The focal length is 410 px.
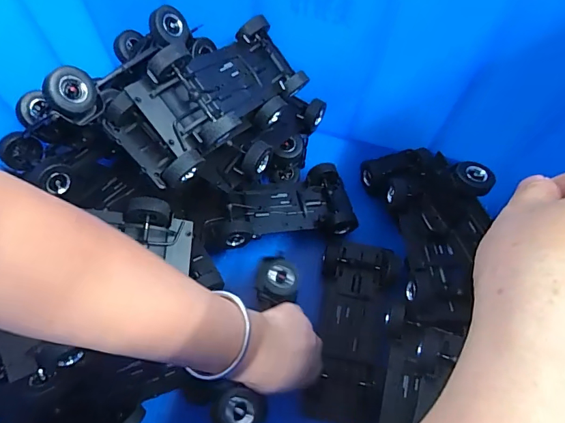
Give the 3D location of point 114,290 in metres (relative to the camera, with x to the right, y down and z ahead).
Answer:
(-0.088, 0.041, 0.218)

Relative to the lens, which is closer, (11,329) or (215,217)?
(11,329)

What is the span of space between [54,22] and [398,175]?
419mm

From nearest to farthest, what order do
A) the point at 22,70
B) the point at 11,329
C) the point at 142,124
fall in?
the point at 11,329
the point at 142,124
the point at 22,70

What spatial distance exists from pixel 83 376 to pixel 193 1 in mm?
401

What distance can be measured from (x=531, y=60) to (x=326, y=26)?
20.3 cm

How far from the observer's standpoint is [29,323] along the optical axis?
0.210 metres

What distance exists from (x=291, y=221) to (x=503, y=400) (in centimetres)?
39.6

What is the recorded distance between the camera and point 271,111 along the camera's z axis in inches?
17.25

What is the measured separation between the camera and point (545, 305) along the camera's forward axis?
3.94 inches

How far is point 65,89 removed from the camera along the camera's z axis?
13.12 inches

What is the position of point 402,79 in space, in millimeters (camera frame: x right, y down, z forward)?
(136, -149, 469)

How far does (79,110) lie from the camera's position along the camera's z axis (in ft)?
1.106

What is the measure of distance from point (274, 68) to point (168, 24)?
0.383 ft

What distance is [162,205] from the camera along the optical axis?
388 millimetres

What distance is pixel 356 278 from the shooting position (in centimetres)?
48.4

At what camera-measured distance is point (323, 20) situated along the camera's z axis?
44.3cm

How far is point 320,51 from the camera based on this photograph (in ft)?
1.564

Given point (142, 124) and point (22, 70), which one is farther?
point (22, 70)

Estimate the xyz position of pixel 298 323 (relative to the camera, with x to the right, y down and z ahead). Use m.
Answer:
(0.013, 0.094, 0.349)

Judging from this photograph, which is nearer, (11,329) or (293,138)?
(11,329)

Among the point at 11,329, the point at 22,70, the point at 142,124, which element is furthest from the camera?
the point at 22,70

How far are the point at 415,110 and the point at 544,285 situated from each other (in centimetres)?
43.0
